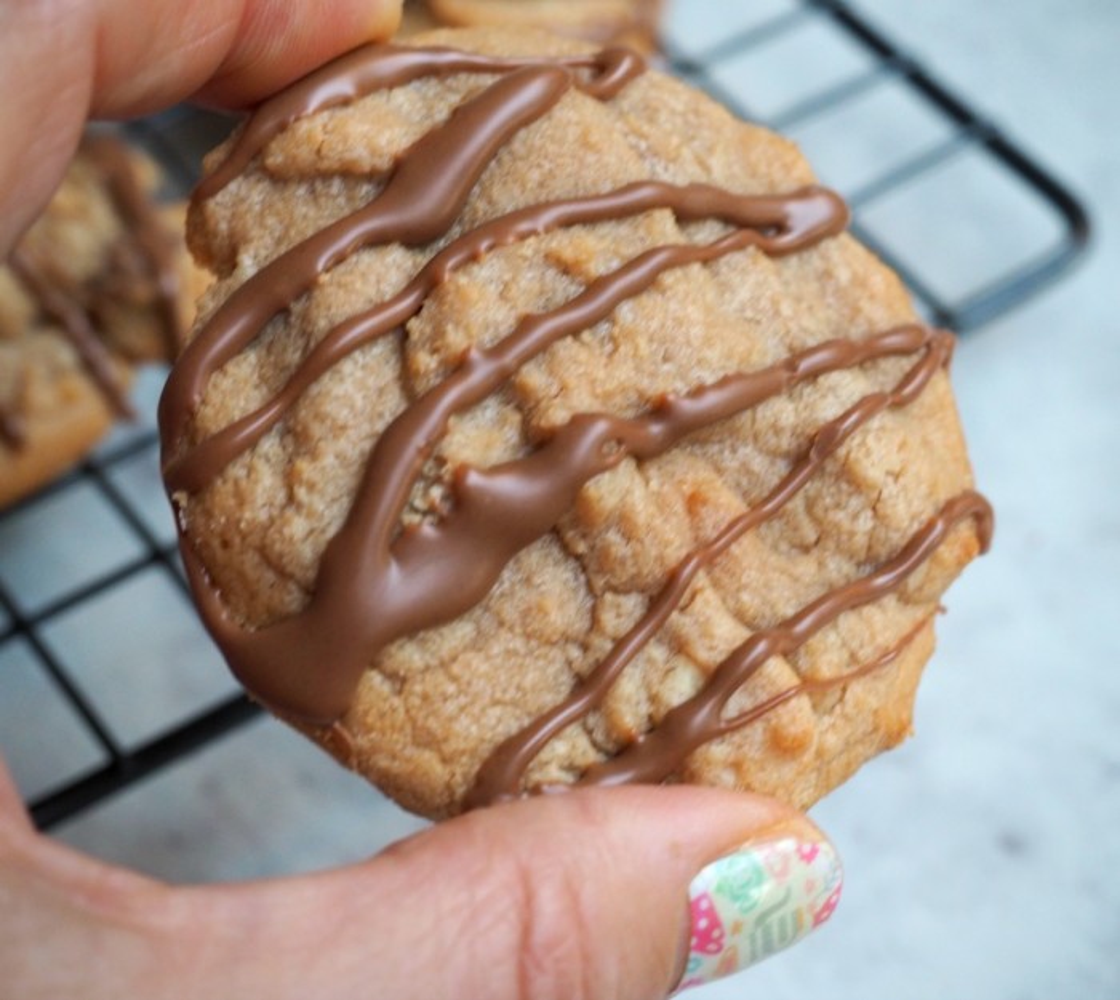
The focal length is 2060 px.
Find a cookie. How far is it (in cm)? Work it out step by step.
Position in the image: (557, 432)
Opposite edges: (212, 164), (909, 708)
Size in pixels = sqrt((909 - 212)^2 + (708 - 164)^2) = 884 px
True size: about 7.0 cm
Distance = focal length * true size / size in pixels = 2060 * 7.0 / 884 = 16.3 cm
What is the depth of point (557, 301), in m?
0.163
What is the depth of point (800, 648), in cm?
16.6
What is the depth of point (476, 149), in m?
0.166
